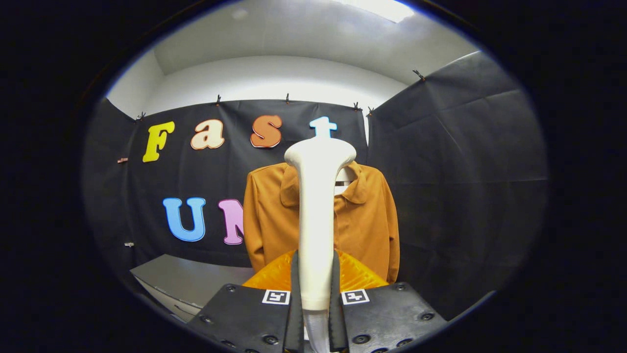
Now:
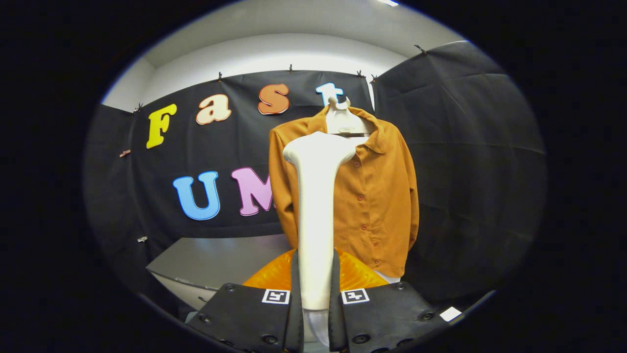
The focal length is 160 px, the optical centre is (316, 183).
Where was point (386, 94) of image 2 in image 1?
[381, 129]
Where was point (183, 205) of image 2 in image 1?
[170, 224]
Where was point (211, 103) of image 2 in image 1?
[207, 128]
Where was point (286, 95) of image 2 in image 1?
[279, 128]
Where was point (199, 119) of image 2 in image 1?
[194, 143]
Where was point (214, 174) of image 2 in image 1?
[202, 201]
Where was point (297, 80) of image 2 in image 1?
[292, 112]
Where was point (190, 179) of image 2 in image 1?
[179, 201]
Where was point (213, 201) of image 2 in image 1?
[199, 226]
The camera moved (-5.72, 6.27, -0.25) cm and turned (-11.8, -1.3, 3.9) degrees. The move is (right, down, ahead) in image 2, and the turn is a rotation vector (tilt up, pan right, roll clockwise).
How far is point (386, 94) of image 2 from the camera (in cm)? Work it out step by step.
Same point in image 1: (381, 129)
Lens distortion: too large to triangulate
Depth ≈ 97.3 cm
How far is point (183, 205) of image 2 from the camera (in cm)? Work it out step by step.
Same point in image 1: (170, 224)
Lens distortion: too large to triangulate
Depth ≈ 72.2 cm
